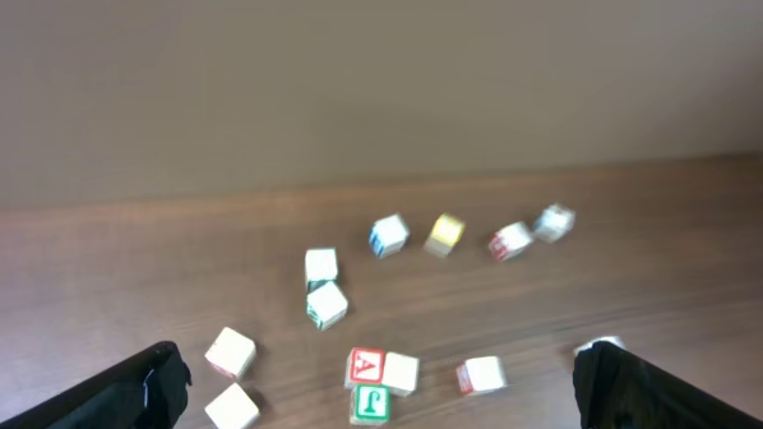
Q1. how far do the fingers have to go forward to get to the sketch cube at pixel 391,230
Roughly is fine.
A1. 33 cm

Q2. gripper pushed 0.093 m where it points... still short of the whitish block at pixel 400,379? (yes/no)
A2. yes

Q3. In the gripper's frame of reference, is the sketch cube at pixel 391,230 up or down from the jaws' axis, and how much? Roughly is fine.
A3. down 14 cm

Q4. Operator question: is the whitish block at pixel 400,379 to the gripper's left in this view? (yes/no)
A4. no

